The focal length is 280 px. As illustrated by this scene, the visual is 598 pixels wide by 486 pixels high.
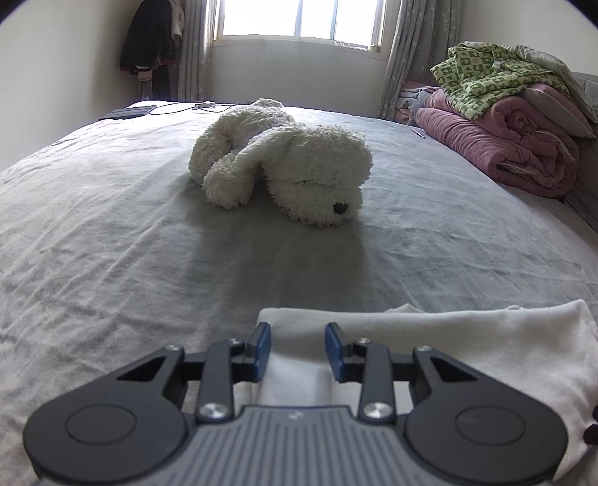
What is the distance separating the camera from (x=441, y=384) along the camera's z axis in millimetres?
66

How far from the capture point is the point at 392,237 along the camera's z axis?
321 mm

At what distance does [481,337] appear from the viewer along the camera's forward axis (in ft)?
0.575

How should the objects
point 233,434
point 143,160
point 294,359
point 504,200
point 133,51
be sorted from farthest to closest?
point 133,51
point 504,200
point 143,160
point 294,359
point 233,434

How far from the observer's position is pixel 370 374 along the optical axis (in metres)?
0.079

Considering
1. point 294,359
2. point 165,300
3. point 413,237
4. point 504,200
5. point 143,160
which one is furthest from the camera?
point 504,200

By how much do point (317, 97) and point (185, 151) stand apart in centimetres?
192.6

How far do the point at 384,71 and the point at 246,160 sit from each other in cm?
224.8

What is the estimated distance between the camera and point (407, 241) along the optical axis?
317 mm

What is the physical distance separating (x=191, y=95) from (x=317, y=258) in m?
2.296

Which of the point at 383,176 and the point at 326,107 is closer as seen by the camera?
the point at 383,176

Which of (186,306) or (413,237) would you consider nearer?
(186,306)

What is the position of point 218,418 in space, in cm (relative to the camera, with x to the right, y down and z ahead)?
(-1.8, 3.7, 5.7)

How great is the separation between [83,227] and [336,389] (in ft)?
1.073

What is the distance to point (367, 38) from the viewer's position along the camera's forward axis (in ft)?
5.838

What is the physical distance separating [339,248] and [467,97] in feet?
2.926

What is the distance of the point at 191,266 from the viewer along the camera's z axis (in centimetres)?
23.9

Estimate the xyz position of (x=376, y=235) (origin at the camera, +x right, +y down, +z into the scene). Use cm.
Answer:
(9.6, -3.2, 31.9)

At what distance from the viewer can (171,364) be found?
0.261 ft

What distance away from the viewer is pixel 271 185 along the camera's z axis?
0.316 meters

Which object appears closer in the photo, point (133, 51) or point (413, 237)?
point (413, 237)

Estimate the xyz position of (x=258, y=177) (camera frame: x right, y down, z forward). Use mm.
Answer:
(-46, -106, 334)

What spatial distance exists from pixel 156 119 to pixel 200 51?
140.8 cm
